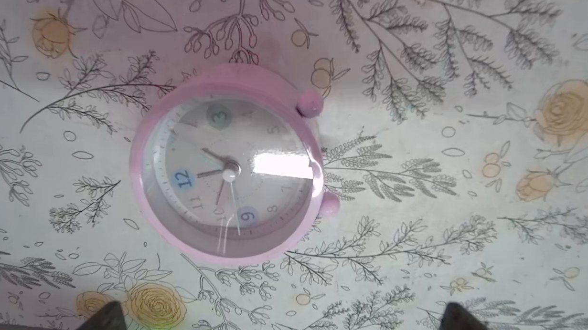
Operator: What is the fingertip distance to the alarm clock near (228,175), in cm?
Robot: 6.5
